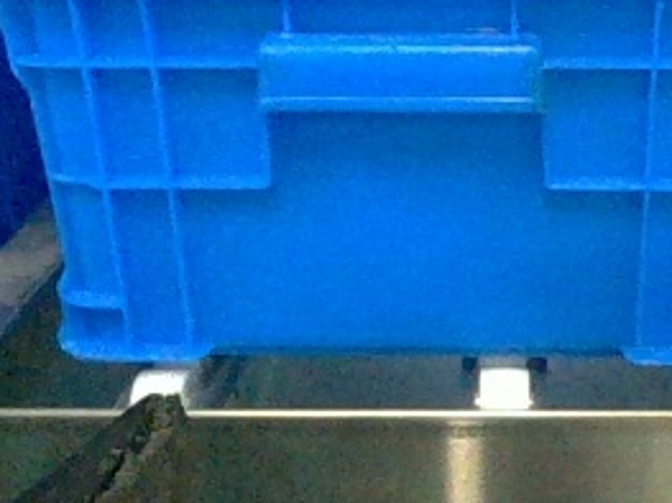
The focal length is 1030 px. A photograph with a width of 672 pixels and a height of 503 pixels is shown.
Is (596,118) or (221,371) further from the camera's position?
(221,371)

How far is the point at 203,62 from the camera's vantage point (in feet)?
1.29

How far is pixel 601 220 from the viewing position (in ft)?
1.32

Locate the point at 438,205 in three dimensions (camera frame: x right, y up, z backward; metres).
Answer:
(0.041, 0.018, -0.409)

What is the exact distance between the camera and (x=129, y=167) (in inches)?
16.70

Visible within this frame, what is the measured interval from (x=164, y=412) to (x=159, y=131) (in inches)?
12.74

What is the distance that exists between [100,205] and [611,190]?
0.21 m

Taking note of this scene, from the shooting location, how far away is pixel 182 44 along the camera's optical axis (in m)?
0.40

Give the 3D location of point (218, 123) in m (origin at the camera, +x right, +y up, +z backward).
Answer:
(-0.044, 0.050, -0.408)

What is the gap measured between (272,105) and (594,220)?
0.13 metres

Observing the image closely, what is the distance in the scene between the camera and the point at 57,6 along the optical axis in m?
0.40

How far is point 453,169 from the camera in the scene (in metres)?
0.40

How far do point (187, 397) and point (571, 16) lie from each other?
22.8cm

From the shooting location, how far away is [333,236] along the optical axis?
16.66 inches

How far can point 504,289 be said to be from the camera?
16.65 inches

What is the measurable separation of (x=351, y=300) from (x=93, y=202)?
0.11 metres

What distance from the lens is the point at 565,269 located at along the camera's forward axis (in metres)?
0.41

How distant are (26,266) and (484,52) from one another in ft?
0.89

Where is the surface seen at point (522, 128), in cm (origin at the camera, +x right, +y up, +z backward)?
(7.2, 4.7, -38.8)
